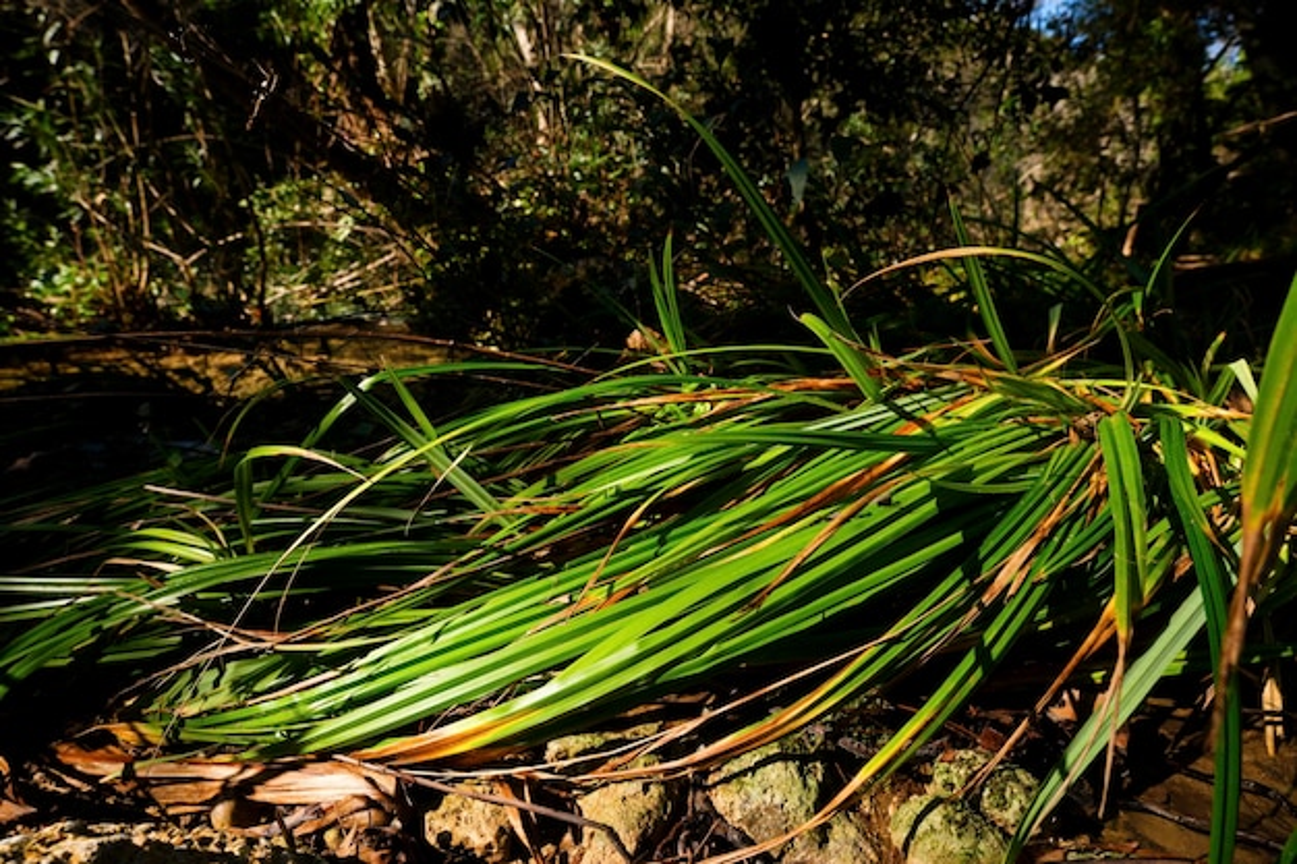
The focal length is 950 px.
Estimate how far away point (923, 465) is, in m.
0.68
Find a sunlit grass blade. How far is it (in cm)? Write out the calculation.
Location: (1113, 713)
Edges: (1007, 858), (1202, 599)
Apparent size = √((1202 − 1007)² + (858 − 599)²) = 324 px
Actual size ≈ 18.7 cm
Depth = focal length × actual size / apparent size = 950 × 18.7 / 324 = 54.8 cm
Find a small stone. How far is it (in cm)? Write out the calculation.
Location: (767, 790)
Edges: (711, 802), (823, 778)
Apparent size = √((823 − 711)² + (802 − 778)²) = 115 px
Actual size ≈ 7.6 cm
Depth = focal length × actual size / apparent size = 950 × 7.6 / 115 = 62.8 cm
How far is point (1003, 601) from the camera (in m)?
0.64
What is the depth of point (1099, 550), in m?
0.66
